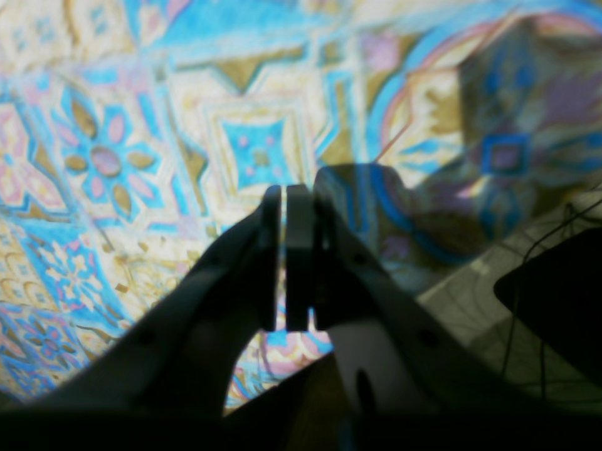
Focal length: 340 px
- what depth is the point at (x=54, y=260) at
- 10.0 inches
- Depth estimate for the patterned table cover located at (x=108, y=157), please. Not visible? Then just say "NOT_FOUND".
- 7.1 inches
